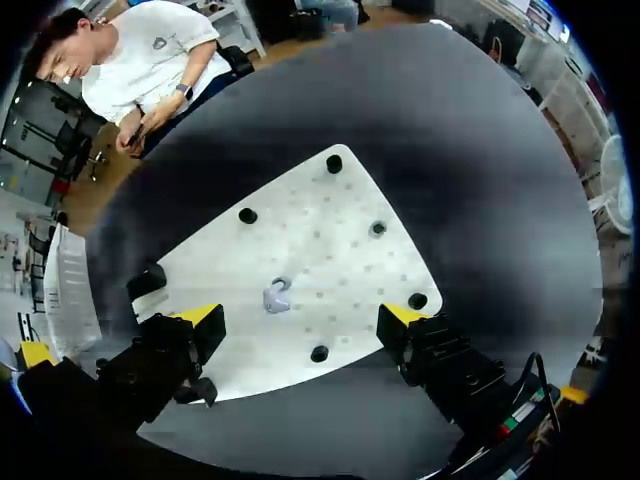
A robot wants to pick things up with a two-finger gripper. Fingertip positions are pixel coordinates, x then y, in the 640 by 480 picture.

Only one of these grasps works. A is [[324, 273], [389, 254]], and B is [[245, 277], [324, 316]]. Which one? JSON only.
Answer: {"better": "B", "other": "misses"}

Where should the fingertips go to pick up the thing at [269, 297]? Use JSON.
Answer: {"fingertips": [[262, 304], [303, 281]]}

